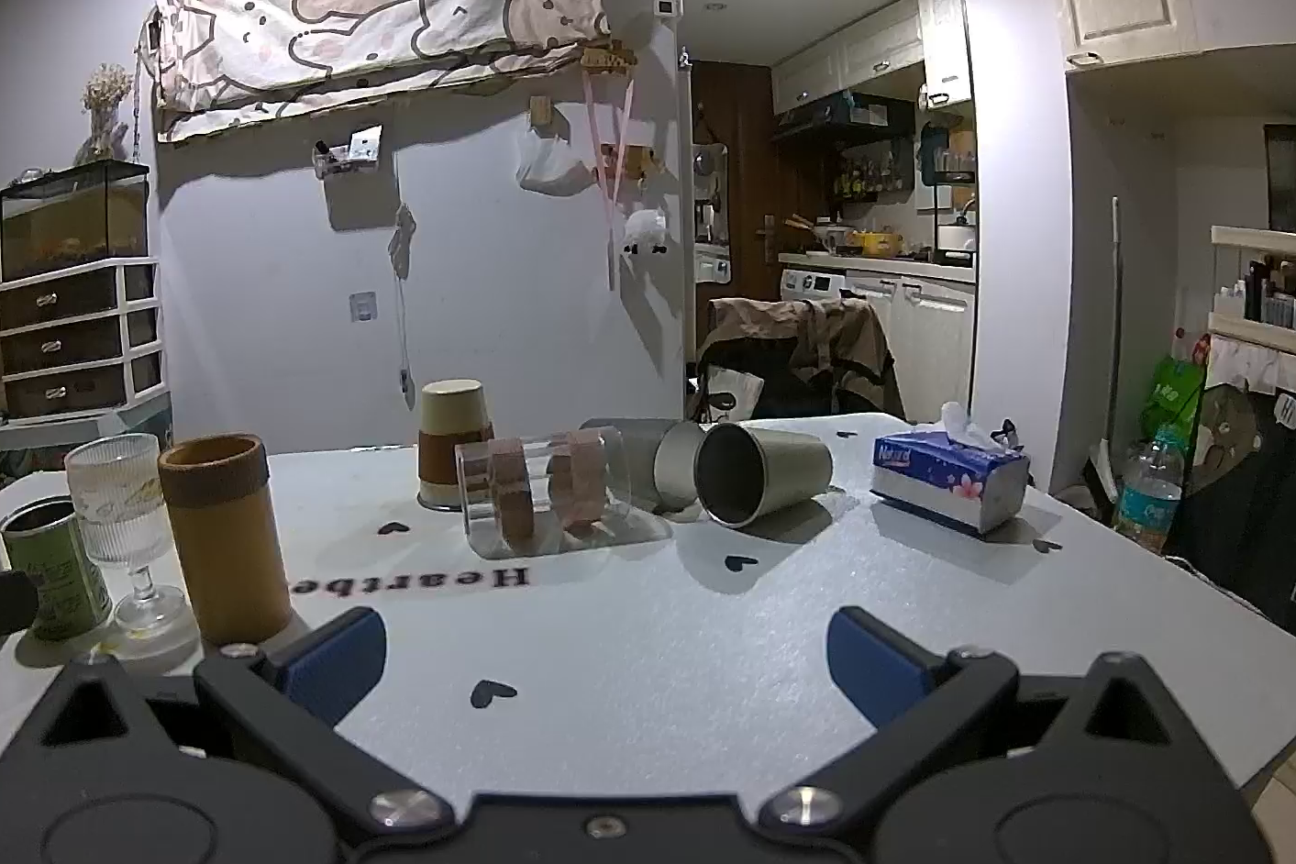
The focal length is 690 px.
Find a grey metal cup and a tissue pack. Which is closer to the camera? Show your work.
Grey metal cup: at (747, 470), depth: about 55.5 cm
Tissue pack: at (966, 487), depth: about 48.9 cm
Depths: 48.9 < 55.5
Answer: tissue pack
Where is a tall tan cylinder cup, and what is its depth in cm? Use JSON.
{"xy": [217, 479], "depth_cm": 34.7}
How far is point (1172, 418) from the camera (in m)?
1.412
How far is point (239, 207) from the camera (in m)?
1.194
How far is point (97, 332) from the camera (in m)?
1.005
